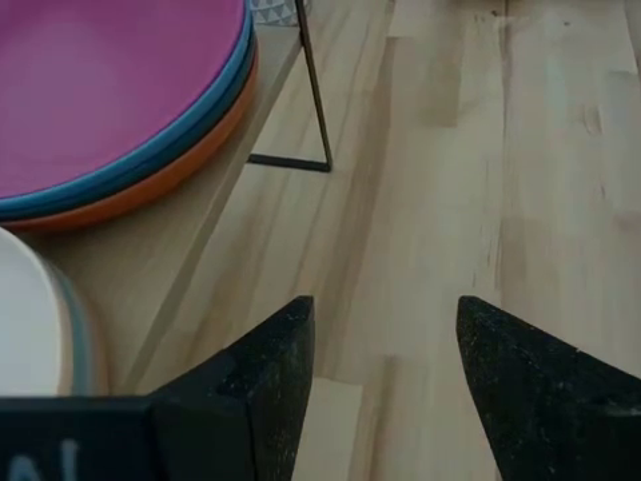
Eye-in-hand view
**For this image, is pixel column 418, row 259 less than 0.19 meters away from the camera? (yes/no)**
no

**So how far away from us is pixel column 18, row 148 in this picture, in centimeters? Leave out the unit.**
21.2

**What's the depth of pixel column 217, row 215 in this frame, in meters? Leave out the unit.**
0.228

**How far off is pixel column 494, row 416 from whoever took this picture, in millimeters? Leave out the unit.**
84

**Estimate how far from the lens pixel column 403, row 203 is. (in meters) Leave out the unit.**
0.381

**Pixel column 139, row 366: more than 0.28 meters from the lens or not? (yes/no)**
no

